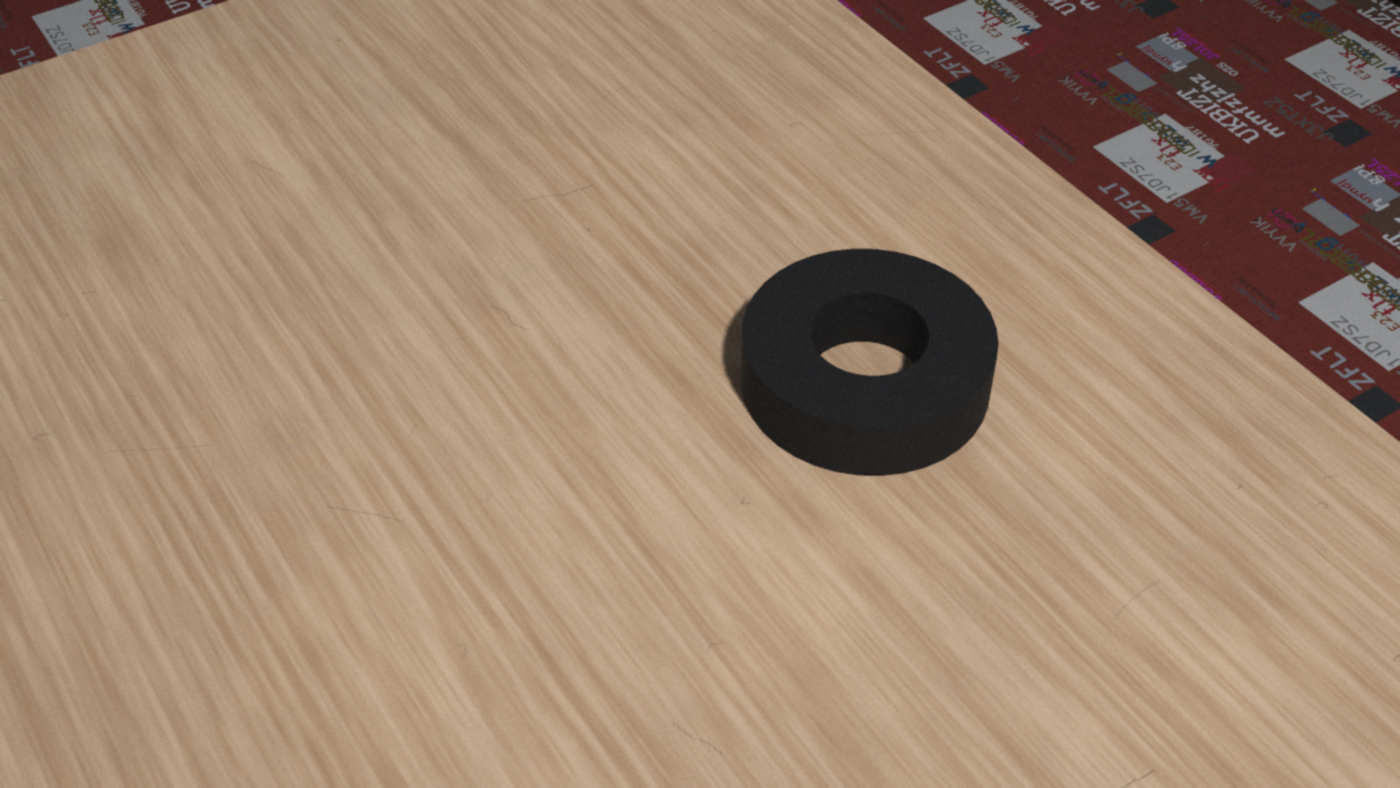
When you look at this photo, can you tell me which of the two, the surface at (946, 352) or the surface at (1140, 727), is positioned farther away from the camera that took it?
surface at (946, 352)
The surface at (910, 416) or the surface at (150, 115): which one is farther away from the camera?
surface at (150, 115)
I need to know which is nearer the camera, the surface at (983, 318) or the surface at (540, 750).
surface at (540, 750)
What distance is the surface at (37, 696) from the camera at (centimeters)?
39.2
what's the real distance the surface at (540, 750) to the surface at (983, 318)
I need it in centimeters.
16.9
